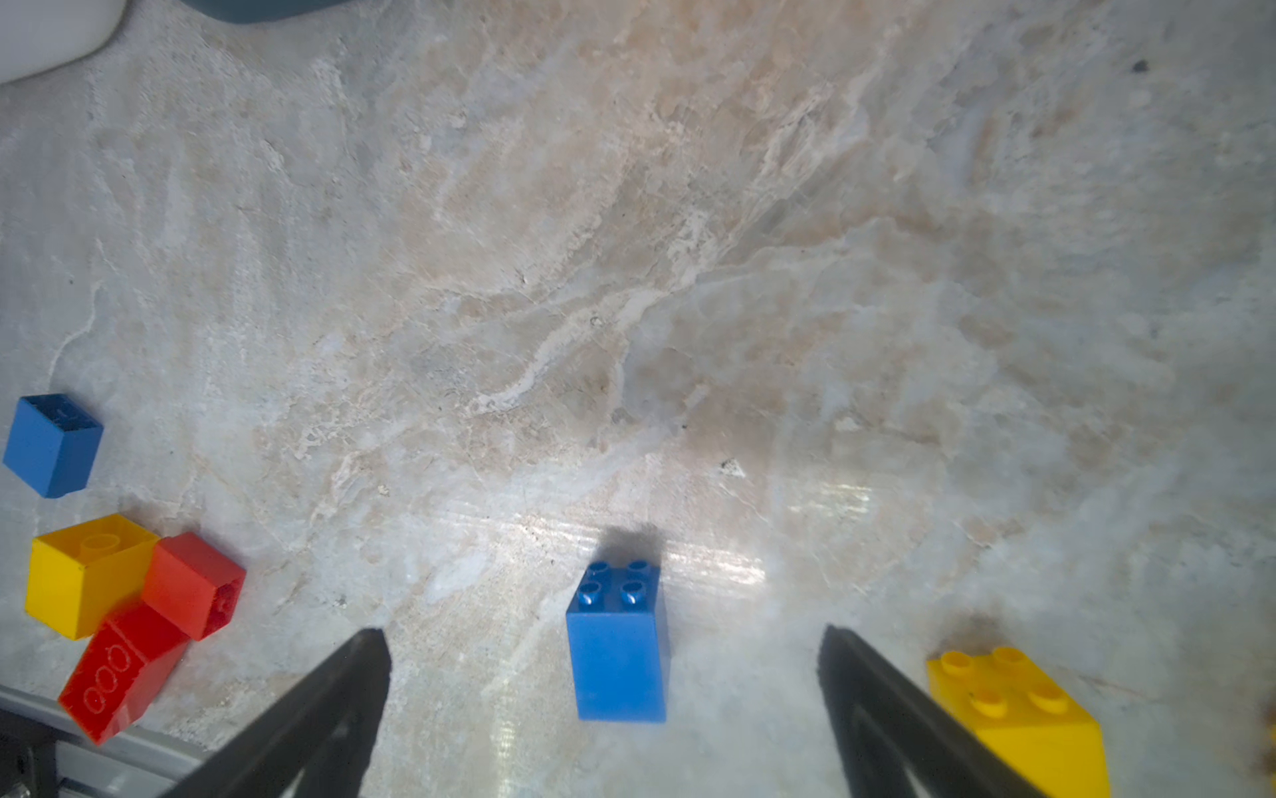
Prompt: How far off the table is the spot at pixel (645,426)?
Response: 0.0 in

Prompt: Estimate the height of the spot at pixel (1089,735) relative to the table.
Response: 1.1 in

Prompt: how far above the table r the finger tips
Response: 3.4 in

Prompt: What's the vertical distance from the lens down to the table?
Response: 6.8 in

